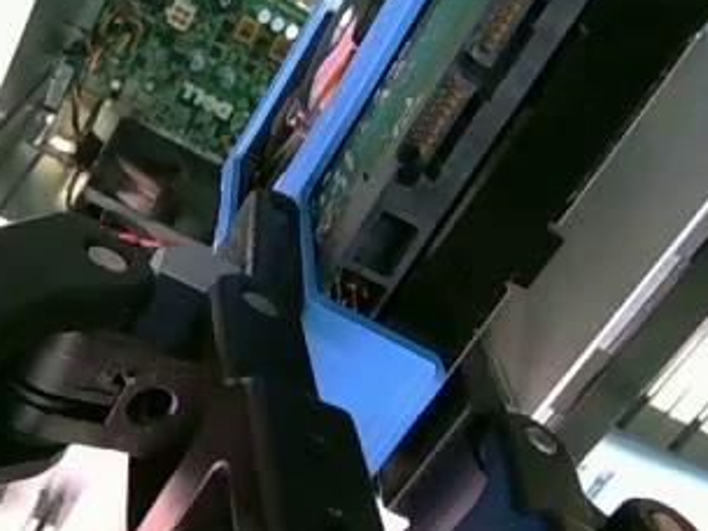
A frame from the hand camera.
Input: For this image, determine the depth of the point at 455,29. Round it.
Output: 14 cm.
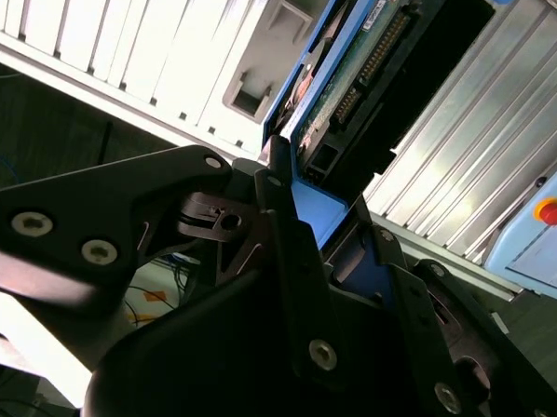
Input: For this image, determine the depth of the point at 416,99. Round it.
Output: 12 cm.
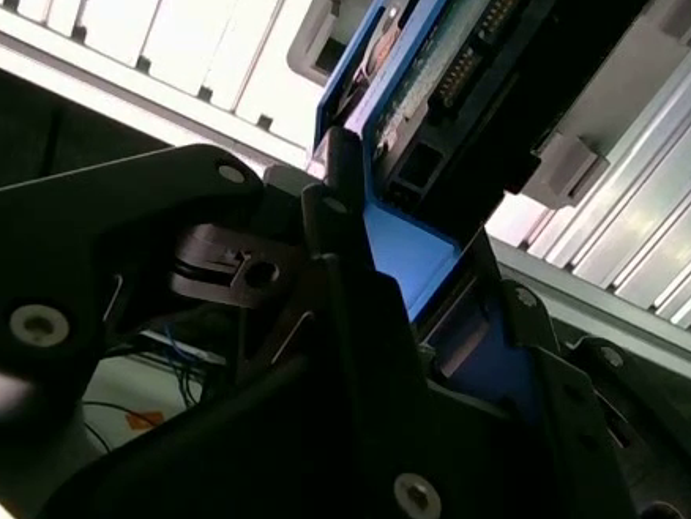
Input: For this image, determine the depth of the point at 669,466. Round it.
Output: 10 cm.
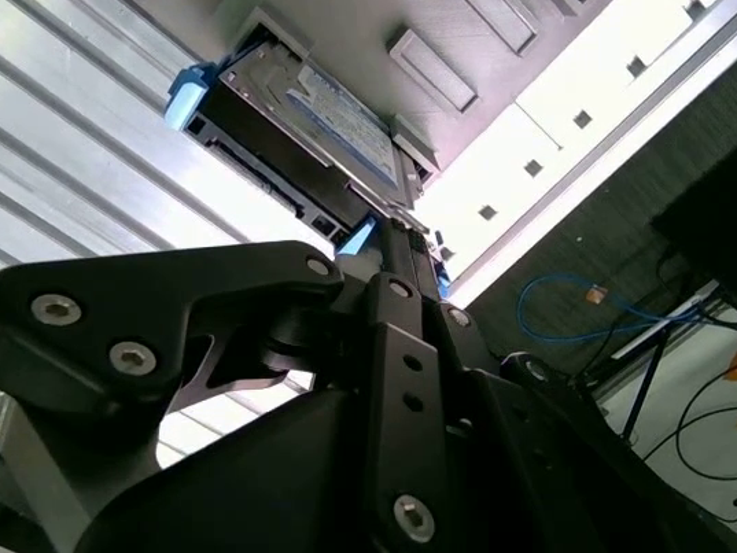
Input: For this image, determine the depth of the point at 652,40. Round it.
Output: 31 cm.
